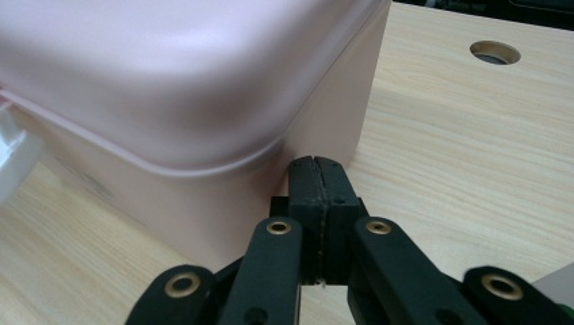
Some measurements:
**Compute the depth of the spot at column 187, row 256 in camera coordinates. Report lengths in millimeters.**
187 millimeters

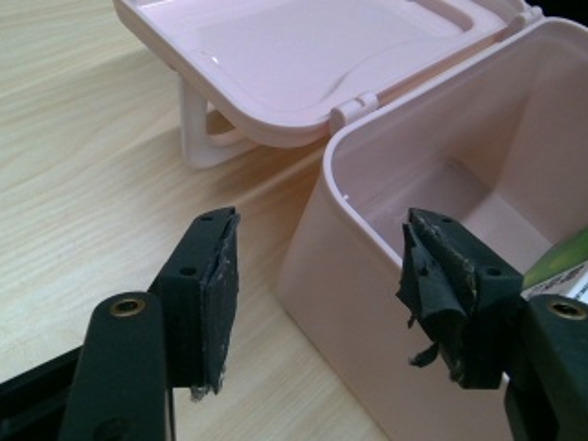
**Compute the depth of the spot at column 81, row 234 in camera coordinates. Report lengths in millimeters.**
241 millimeters

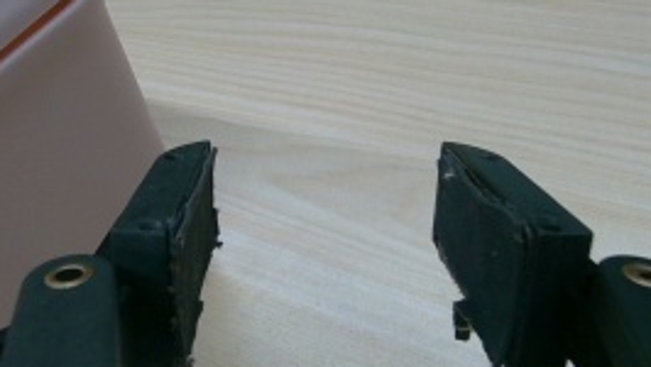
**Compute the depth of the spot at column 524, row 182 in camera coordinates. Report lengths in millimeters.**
87 millimeters

